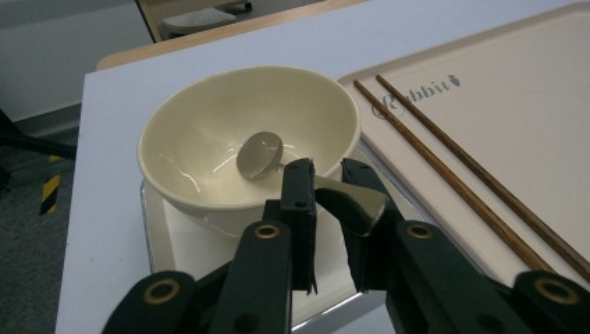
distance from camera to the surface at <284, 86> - 8.2 in.
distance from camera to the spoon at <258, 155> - 8.3 in.
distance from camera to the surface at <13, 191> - 42.8 in.
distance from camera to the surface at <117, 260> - 7.4 in.
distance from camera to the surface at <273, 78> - 8.2 in.
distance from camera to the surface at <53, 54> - 45.1 in.
